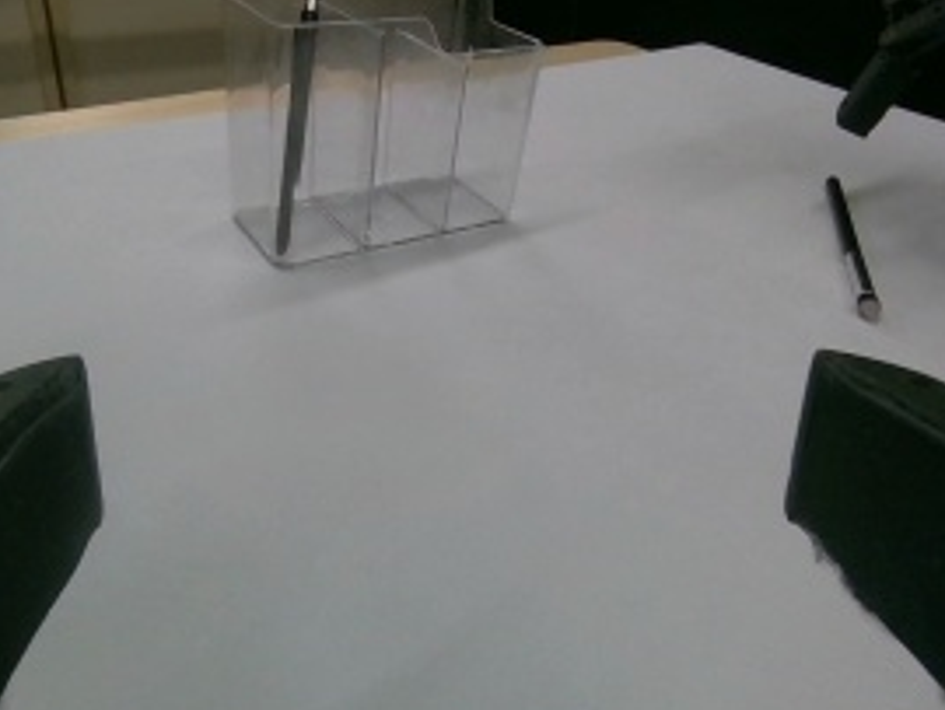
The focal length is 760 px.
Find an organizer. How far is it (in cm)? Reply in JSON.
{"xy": [421, 68], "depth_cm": 30.0}
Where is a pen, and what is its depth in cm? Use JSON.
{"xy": [869, 309], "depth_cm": 32.2}
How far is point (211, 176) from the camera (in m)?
0.395
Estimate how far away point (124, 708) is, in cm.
16.9
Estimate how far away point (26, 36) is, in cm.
136.2
